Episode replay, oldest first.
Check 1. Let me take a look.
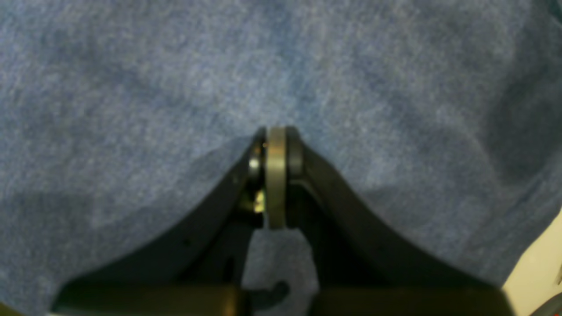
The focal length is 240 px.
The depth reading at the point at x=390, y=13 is 0.124 meters.
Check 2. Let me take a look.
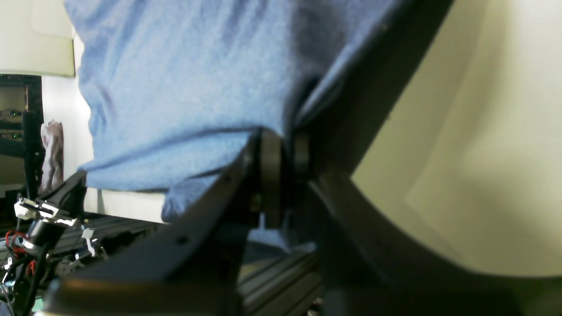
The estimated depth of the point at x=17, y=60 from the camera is 0.545 meters.
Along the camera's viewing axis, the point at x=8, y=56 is 0.535 meters out.
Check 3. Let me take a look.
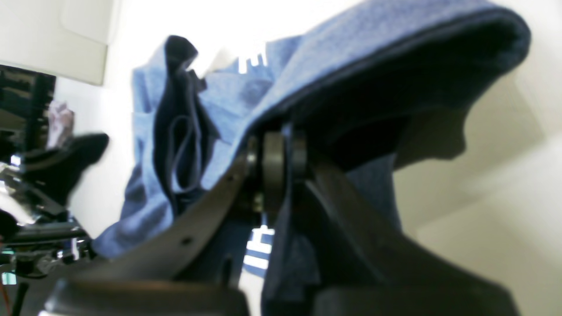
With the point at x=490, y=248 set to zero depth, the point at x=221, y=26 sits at 0.146 meters.
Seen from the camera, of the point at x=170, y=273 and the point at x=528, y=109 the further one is the point at x=528, y=109.
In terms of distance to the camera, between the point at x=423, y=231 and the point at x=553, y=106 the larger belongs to the point at x=423, y=231.
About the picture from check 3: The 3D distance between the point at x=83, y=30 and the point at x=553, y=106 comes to 0.739 meters.
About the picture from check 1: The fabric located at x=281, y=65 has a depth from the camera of 0.125 meters.
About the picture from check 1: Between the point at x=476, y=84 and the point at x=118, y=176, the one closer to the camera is the point at x=118, y=176.
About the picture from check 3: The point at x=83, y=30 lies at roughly 0.522 meters from the camera.
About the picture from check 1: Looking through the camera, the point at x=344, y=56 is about 0.126 meters away.
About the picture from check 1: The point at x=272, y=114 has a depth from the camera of 0.129 meters.
